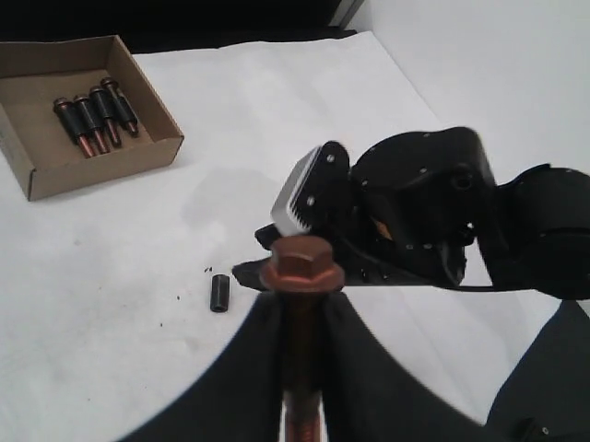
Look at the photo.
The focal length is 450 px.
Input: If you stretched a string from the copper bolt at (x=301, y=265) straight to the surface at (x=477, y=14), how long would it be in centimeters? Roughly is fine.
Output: 78 centimetres
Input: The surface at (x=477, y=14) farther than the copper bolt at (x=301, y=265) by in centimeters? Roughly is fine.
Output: 65 centimetres
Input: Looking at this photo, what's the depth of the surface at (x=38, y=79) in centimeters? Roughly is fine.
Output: 49 centimetres
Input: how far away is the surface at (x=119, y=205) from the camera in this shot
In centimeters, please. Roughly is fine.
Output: 46 centimetres
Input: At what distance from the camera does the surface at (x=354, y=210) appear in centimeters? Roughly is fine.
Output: 28 centimetres
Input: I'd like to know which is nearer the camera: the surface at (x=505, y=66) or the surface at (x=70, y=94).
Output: The surface at (x=70, y=94)
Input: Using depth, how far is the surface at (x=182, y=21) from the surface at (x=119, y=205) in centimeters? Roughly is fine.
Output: 34 centimetres
